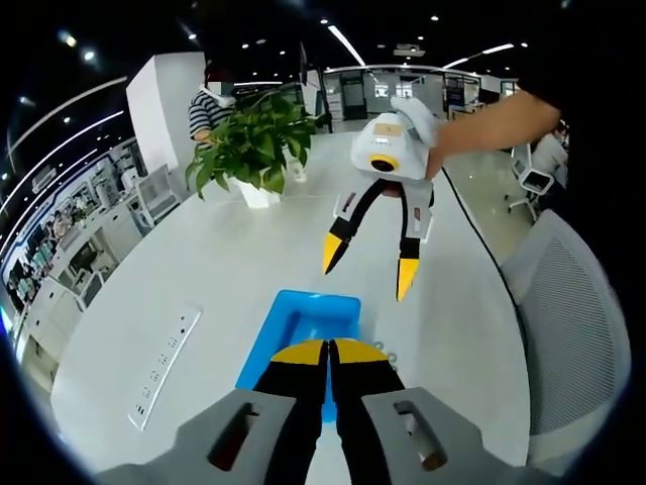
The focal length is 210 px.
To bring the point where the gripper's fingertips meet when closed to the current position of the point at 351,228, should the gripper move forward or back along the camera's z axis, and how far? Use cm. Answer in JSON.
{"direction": "forward", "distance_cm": 12.5}

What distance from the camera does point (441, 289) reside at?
1.048ft

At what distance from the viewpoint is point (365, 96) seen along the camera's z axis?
473.0cm

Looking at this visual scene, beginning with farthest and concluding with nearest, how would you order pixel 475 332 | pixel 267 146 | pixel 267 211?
1. pixel 267 211
2. pixel 267 146
3. pixel 475 332

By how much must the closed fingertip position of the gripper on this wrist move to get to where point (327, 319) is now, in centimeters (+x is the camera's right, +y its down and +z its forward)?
(-0.2, 5.9, 19.6)

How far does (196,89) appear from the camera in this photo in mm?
2131

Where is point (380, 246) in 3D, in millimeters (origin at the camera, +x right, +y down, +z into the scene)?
(111, 7, 432)

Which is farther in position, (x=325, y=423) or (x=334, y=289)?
(x=334, y=289)

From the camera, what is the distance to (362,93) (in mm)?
4702

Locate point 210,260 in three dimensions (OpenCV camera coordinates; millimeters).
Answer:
(-291, 43, 477)

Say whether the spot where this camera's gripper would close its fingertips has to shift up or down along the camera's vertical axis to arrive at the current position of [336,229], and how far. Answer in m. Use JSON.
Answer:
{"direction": "up", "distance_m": 0.074}

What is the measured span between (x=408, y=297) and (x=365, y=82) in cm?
611.5

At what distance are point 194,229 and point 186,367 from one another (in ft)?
1.633

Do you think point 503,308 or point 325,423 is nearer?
point 325,423

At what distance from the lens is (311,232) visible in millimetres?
505

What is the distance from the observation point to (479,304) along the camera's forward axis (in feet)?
0.905

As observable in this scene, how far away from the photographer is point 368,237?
458 mm

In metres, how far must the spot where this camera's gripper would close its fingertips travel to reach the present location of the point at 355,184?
0.181

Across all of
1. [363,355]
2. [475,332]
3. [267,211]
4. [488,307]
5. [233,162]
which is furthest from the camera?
[267,211]

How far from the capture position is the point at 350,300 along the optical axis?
275 mm

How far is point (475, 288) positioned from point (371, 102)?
6031mm

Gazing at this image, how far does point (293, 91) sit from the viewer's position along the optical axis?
13.927 ft

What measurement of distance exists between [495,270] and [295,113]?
61.4 cm

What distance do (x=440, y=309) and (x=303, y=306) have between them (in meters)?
0.217

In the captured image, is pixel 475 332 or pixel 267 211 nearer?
pixel 475 332

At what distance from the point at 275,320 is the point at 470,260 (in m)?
0.377

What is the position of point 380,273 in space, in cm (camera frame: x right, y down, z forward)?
(9.7, 5.5, 37.4)
